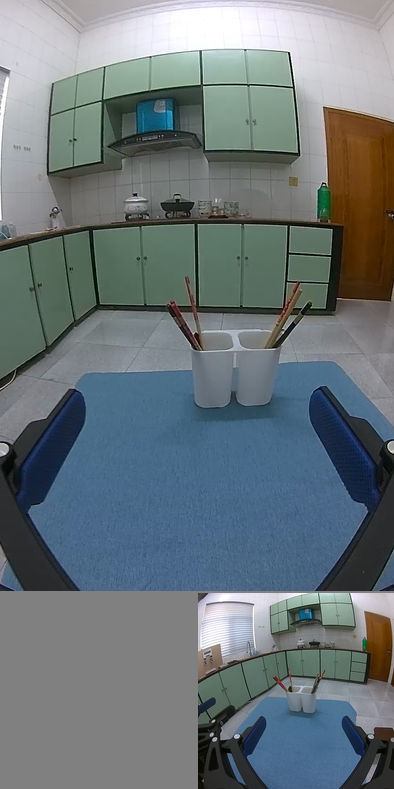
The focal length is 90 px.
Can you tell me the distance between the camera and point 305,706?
458 mm

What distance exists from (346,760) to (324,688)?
162.8 centimetres

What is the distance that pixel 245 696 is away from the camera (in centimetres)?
145.8

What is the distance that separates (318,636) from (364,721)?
233.7cm

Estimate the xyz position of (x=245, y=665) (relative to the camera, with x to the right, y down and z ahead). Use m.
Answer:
(-0.860, -0.434, 1.374)

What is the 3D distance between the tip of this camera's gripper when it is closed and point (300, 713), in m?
0.36

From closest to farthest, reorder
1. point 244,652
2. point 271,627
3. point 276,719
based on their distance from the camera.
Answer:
point 276,719
point 244,652
point 271,627

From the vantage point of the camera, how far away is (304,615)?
1.82m

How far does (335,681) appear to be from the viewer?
2.04 m

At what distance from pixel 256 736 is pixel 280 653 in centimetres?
232.0

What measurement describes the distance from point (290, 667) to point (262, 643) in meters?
1.05

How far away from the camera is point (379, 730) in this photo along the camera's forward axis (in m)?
0.49

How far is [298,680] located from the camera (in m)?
2.29

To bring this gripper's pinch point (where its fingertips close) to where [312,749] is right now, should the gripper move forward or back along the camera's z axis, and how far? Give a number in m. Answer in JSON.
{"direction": "forward", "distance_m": 0.158}

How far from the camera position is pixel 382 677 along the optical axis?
5.793 feet

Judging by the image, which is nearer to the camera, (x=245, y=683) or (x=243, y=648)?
(x=245, y=683)

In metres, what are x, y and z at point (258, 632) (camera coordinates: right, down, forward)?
(-1.030, -1.534, 1.947)

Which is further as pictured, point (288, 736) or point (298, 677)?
point (298, 677)

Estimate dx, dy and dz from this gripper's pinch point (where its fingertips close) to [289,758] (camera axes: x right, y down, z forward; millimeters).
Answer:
(-40, 198, 134)

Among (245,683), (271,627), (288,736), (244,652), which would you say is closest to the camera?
(288,736)

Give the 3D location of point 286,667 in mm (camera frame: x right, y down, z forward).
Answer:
(-258, -655, 2505)

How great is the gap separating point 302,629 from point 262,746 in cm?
285.1

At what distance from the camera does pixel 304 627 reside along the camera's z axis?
7.302 feet

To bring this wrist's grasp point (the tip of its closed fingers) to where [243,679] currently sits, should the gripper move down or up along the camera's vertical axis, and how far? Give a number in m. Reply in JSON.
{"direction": "up", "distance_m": 0.232}

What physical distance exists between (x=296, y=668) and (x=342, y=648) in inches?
50.04

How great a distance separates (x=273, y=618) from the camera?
205.8 cm
